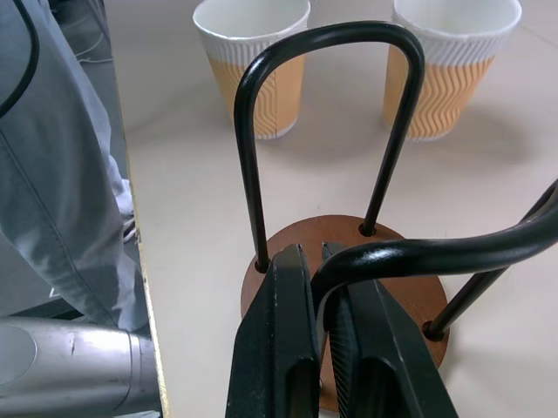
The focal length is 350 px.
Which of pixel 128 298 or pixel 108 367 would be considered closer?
pixel 108 367

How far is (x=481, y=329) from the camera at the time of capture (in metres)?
0.180

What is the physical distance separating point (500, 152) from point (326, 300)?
251 millimetres

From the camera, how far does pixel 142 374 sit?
1.131 feet

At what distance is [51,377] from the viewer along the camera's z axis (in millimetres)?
300

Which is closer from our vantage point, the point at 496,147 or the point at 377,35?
the point at 377,35

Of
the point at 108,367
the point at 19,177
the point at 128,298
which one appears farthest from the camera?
the point at 128,298

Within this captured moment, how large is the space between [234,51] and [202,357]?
187 mm

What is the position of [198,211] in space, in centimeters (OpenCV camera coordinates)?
(-5.4, 0.2, 24.2)

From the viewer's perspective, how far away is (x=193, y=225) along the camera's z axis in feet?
0.772

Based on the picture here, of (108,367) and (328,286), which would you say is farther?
(108,367)

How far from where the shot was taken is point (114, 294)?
73.3cm

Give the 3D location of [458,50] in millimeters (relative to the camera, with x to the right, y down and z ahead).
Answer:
(109, -95, 203)

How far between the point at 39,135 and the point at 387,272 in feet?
1.827

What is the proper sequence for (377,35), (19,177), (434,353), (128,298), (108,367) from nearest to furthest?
(377,35) → (434,353) → (108,367) → (19,177) → (128,298)

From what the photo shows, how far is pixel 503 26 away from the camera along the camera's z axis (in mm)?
210

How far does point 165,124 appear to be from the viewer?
0.986ft

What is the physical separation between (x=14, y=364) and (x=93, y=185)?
356 mm

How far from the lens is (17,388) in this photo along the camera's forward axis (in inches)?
11.26

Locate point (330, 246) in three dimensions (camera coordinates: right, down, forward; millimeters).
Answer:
(14, 9, 88)

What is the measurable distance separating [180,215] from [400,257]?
200mm

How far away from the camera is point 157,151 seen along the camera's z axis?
0.921 ft

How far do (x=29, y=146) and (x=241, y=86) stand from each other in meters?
0.503
